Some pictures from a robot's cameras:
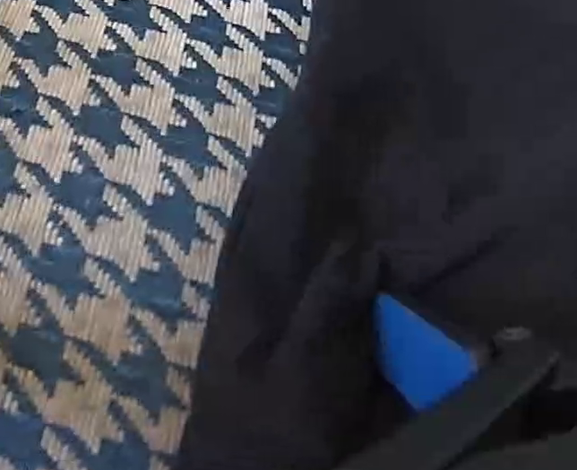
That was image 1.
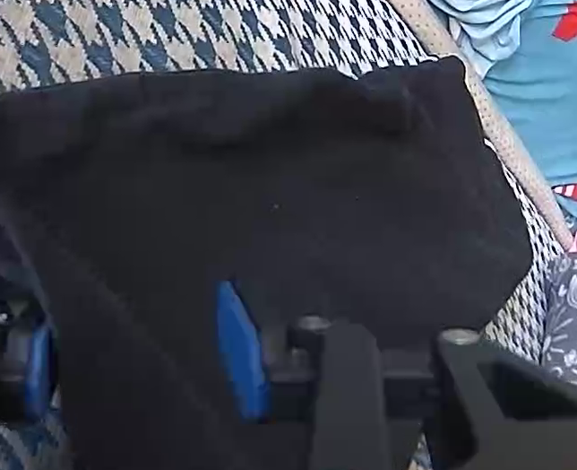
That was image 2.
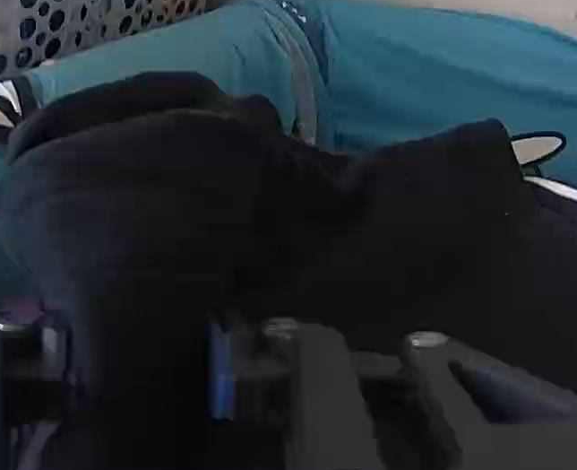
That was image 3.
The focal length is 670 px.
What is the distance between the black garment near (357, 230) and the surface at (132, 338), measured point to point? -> 105 mm
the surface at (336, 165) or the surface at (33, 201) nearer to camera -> The surface at (33, 201)
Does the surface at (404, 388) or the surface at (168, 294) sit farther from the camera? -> The surface at (168, 294)
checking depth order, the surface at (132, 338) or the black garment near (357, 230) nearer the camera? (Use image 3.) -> The surface at (132, 338)
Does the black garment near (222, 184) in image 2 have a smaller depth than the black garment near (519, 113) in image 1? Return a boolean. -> False
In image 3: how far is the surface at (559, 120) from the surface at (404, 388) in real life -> 421 mm
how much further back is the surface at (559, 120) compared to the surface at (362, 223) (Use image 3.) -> 251 mm
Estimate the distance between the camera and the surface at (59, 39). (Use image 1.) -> 190 mm
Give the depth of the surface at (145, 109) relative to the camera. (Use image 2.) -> 213 mm
